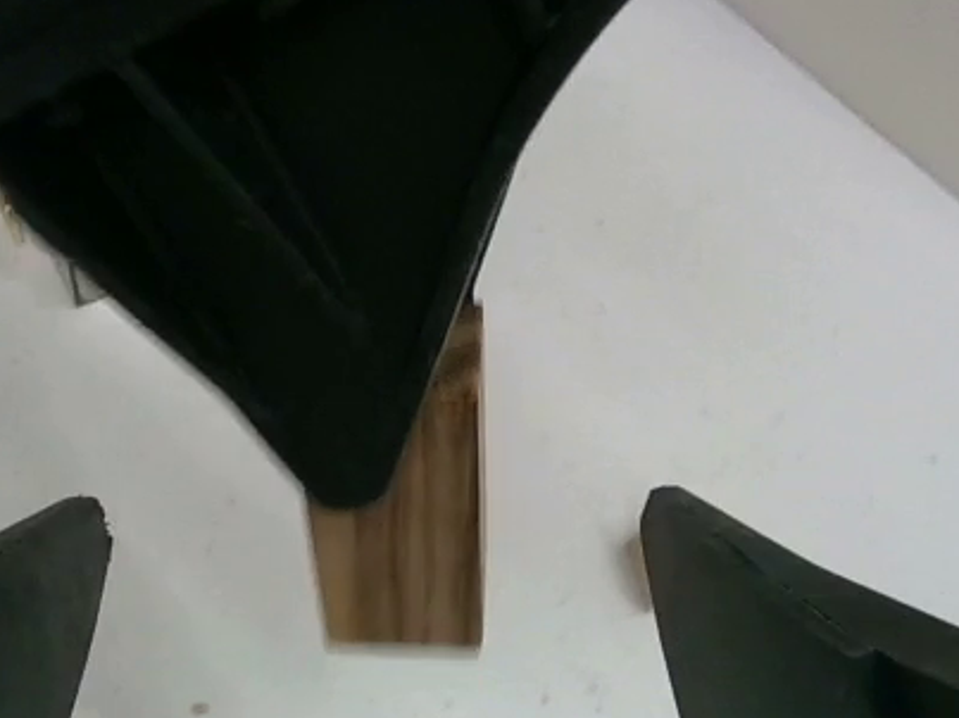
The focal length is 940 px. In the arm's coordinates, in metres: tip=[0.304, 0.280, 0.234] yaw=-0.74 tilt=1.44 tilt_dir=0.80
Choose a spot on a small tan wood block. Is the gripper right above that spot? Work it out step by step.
Small tan wood block: pixel (398, 562)
Where the gripper would land: (374, 513)
Offset right in the picture ≈ 0.007 m
Offset up in the picture ≈ -0.002 m
Picture right, in the arm's axes = (cos(yaw), sin(yaw)) = (cos(-0.74), sin(-0.74)) = (0.738, -0.674)
Picture up, in the arm's axes = (-sin(yaw), cos(yaw)) = (0.674, 0.738)
Move = offset right × picture right + offset up × picture up = 0.007 × (0.738, -0.674) + (-0.002) × (0.674, 0.738) = (0.004, -0.006) m
Goal = tip + move = (0.304, 0.280) + (0.004, -0.006) = (0.308, 0.274) m
Distance to move = √(0.004² + (-0.006)²) = 0.007 m
Lined up (within 0.02 m)? 0.007 < 0.02, so yes
